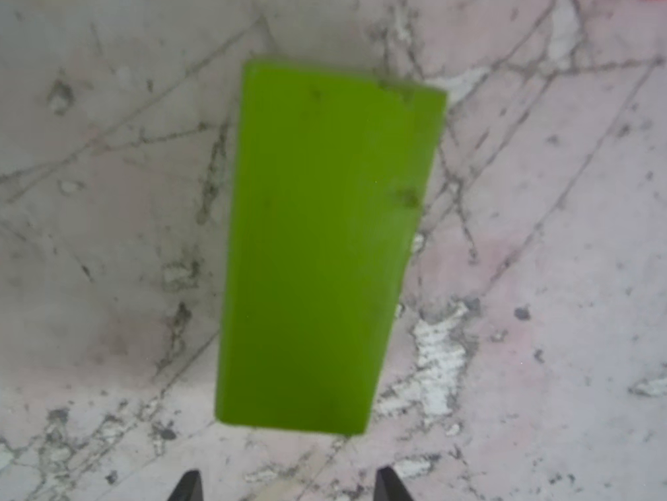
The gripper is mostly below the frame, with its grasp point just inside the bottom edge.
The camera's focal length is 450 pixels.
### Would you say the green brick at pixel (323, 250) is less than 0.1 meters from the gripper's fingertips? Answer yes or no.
Yes

